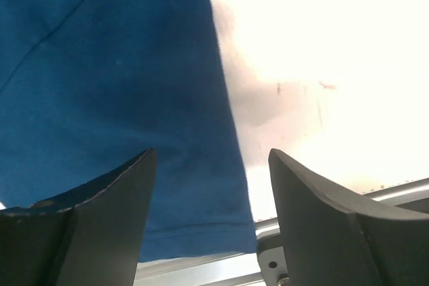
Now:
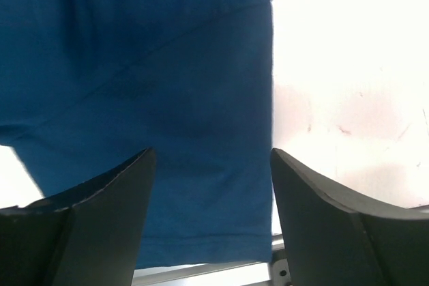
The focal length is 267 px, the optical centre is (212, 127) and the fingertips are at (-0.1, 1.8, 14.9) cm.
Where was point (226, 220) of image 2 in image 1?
[195, 209]
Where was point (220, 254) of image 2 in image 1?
[195, 246]
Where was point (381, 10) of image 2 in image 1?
out of view
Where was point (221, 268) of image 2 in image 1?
[204, 261]
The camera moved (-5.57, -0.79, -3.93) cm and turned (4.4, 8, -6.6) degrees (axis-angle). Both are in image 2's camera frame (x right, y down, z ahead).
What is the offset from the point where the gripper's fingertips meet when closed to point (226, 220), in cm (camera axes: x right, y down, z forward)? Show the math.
Match in image 1: (195, 209)
Lens distortion: small
Without the rotation = (195, 209) rotated by (-4.4, -8, 6.6) degrees = (145, 229)
Parallax in x = 145 - 226 = -81 px
Pixels from centre = 145 - 212 = -67 px
Depth = (focal length * move right - pixels from centre * move ahead) / parallax = (267 * (-5.57) - (-67) * (-3.93)) / (-81) = (-1487.19 - 263.31) / (-81) = -1750.5 / (-81) = 21.6 cm
Right of the camera = (x - centre x) * depth / focal length = (226 - 212) * 21.6 / 267 = 1.1 cm
Down from the camera = (y - centre y) * depth / focal length = (220 - 127) * 21.6 / 267 = 7.5 cm
Offset = (right, down, depth) - fingertips = (1.1, 7.5, 21.6) - (-0.1, 1.8, 14.9) = (1.2, 5.7, 6.7) cm
If I closed now, would that point be between the fingertips? no
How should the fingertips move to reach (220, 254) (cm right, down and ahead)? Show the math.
Match in image 1: (195, 246)
Lens distortion: small
Without the rotation = (195, 246) rotated by (-4.4, -8, 6.6) degrees = (140, 269)
Parallax in x = 140 - 220 = -80 px
Pixels from centre = 140 - 212 = -72 px
Depth = (focal length * move right - pixels from centre * move ahead) / parallax = (267 * (-5.57) - (-72) * (-3.93)) / (-80) = (-1487.19 - 282.96) / (-80) = -1770.15 / (-80) = 22.1 cm
Right of the camera = (x - centre x) * depth / focal length = (220 - 212) * 22.1 / 267 = 0.7 cm
Down from the camera = (y - centre y) * depth / focal length = (254 - 127) * 22.1 / 267 = 10.5 cm
Offset = (right, down, depth) - fingertips = (0.7, 10.5, 22.1) - (-0.1, 1.8, 14.9) = (0.8, 8.7, 7.2) cm
If I closed now, would that point be between the fingertips? no
